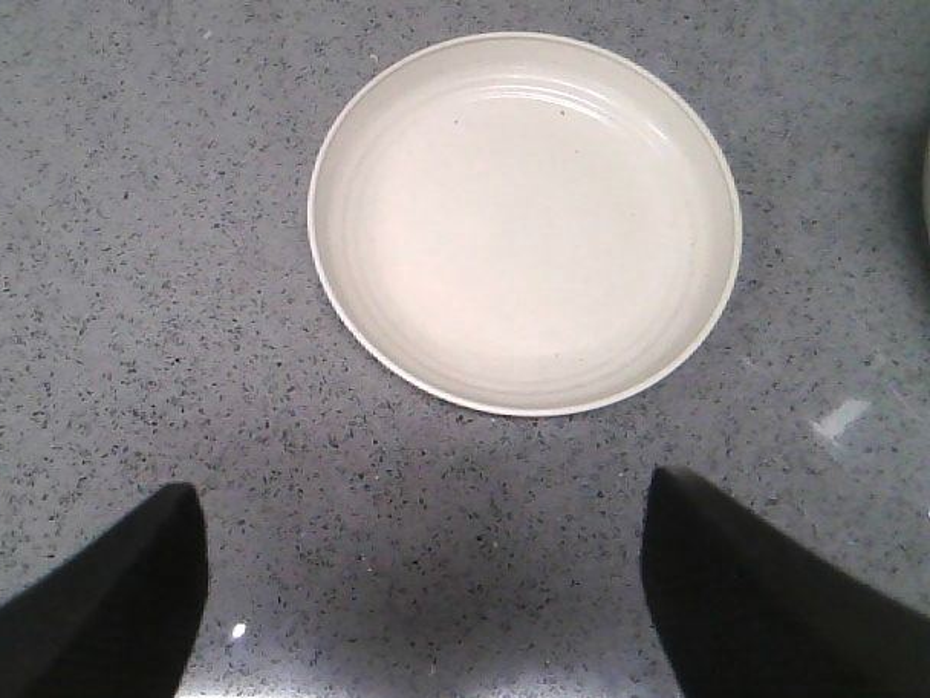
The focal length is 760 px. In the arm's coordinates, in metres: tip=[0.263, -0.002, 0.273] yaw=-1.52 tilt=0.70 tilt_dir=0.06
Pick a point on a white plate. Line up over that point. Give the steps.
White plate: pixel (523, 205)
Where the gripper would land: (413, 565)
Offset right in the picture ≈ 0.052 m
Offset up in the picture ≈ 0.167 m
Picture right, in the arm's axes = (cos(yaw), sin(yaw)) = (cos(-1.52), sin(-1.52)) = (0.051, -0.999)
Picture up, in the arm's axes = (-sin(yaw), cos(yaw)) = (0.999, 0.051)
Move = offset right · picture right + offset up · picture up = 0.052 · (0.051, -0.999) + 0.167 · (0.999, 0.051) = (0.169, -0.043) m
New position = tip + move = (0.263, -0.002) + (0.169, -0.043) = (0.432, -0.045) m
Distance to move = √(0.169² + (-0.043)²) = 0.174 m
Lined up before the move (within 0.02 m)? 0.174 ≥ 0.02, so no
